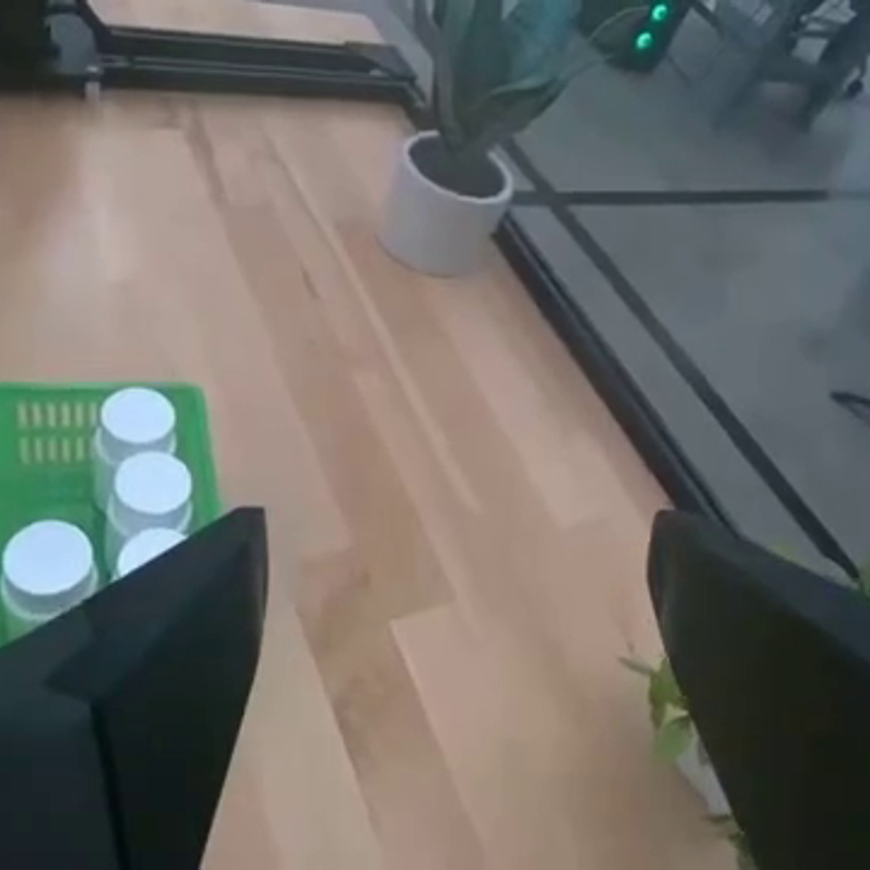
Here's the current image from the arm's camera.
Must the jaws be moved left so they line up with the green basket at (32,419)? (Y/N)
Y.
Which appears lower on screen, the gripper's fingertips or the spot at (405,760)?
The spot at (405,760).
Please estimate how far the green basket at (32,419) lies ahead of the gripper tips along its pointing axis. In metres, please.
0.297 m.
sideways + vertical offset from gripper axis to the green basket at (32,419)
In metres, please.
Left: 0.197 m, down: 0.084 m.
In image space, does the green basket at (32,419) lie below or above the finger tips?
Above.
